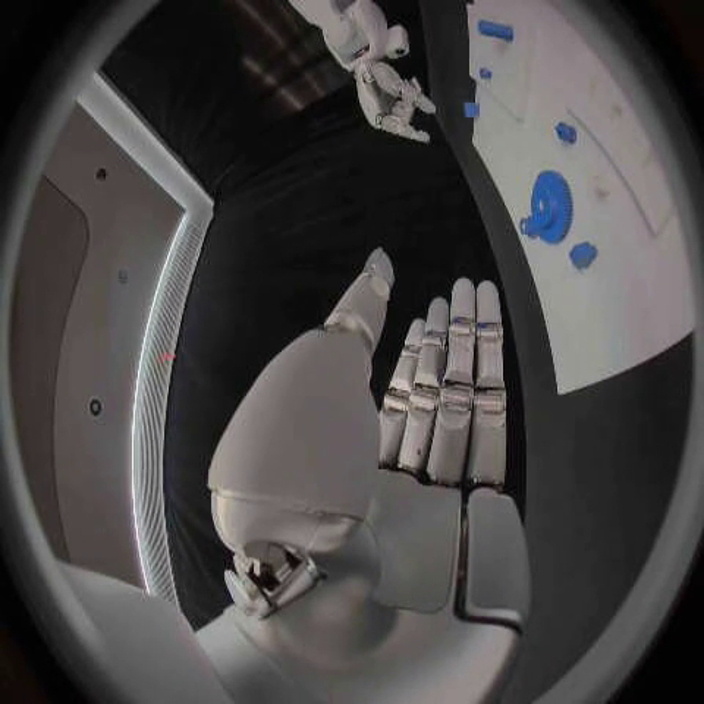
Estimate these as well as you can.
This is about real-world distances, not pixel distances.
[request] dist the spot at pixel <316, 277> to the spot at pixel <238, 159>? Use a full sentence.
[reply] The distance separating the spot at pixel <316, 277> and the spot at pixel <238, 159> is roughly 1429 mm.
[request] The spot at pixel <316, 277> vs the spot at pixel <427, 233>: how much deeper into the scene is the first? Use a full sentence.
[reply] The distance from the camera to the spot at pixel <316, 277> minus the distance to the spot at pixel <427, 233> comes out to 112 mm.
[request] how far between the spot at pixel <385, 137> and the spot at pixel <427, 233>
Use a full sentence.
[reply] The distance from the spot at pixel <385, 137> to the spot at pixel <427, 233> is 649 mm.
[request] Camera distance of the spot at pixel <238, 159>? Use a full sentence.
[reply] In camera coordinates, the spot at pixel <238, 159> has a depth of 1210 mm.
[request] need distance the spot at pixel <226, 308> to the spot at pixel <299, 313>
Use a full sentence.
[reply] The spot at pixel <299, 313> lies at a distance from the spot at pixel <226, 308> of about 500 mm.
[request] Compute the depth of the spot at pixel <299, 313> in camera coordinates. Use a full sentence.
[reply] From the look of it, the spot at pixel <299, 313> is 751 mm from the camera.
